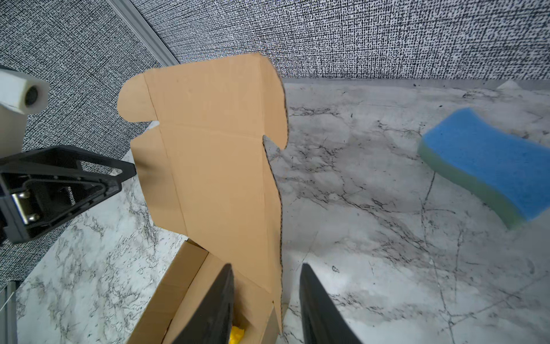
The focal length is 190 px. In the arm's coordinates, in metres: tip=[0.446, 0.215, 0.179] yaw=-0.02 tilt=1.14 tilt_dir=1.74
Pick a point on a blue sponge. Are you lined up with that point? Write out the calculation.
Blue sponge: pixel (493, 162)
Where the gripper would land if lowered vertically: (322, 297)
Offset right in the picture ≈ 0.188 m
Offset up in the picture ≈ 0.094 m
Picture right, in the arm's axes = (cos(yaw), sin(yaw)) = (cos(-0.02), sin(-0.02)) = (1.000, -0.020)
Picture up, in the arm's axes = (-sin(yaw), cos(yaw)) = (0.020, 1.000)
Move = offset right × picture right + offset up × picture up = 0.188 × (1.000, -0.020) + 0.094 × (0.020, 1.000) = (0.190, 0.090) m
Goal = tip + move = (0.446, 0.215) + (0.190, 0.090) = (0.636, 0.305) m
Length of the move = √(0.190² + 0.090²) = 0.210 m
Lined up (within 0.02 m)? 0.210 ≥ 0.02, so no
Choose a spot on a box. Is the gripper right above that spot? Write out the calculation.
Box: pixel (216, 102)
Where the gripper would land if lowered vertically: (322, 297)
Offset right in the picture ≈ -0.025 m
Offset up in the picture ≈ 0.105 m
Picture right, in the arm's axes = (cos(yaw), sin(yaw)) = (cos(-0.02), sin(-0.02)) = (1.000, -0.020)
Picture up, in the arm's axes = (-sin(yaw), cos(yaw)) = (0.020, 1.000)
Move = offset right × picture right + offset up × picture up = -0.025 × (1.000, -0.020) + 0.105 × (0.020, 1.000) = (-0.023, 0.105) m
Goal = tip + move = (0.446, 0.215) + (-0.023, 0.105) = (0.423, 0.320) m
Length of the move = √((-0.023)² + 0.105²) = 0.107 m
Lined up (within 0.02 m)? 0.107 ≥ 0.02, so no
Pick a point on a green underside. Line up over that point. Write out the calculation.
Green underside: pixel (495, 199)
Where the gripper would land if lowered vertically: (322, 297)
Offset right in the picture ≈ 0.181 m
Offset up in the picture ≈ 0.066 m
Picture right, in the arm's axes = (cos(yaw), sin(yaw)) = (cos(-0.02), sin(-0.02)) = (1.000, -0.020)
Picture up, in the arm's axes = (-sin(yaw), cos(yaw)) = (0.020, 1.000)
Move = offset right × picture right + offset up × picture up = 0.181 × (1.000, -0.020) + 0.066 × (0.020, 1.000) = (0.182, 0.062) m
Goal = tip + move = (0.446, 0.215) + (0.182, 0.062) = (0.628, 0.277) m
Length of the move = √(0.182² + 0.062²) = 0.192 m
Lined up before moving (within 0.02 m)? 0.192 ≥ 0.02, so no
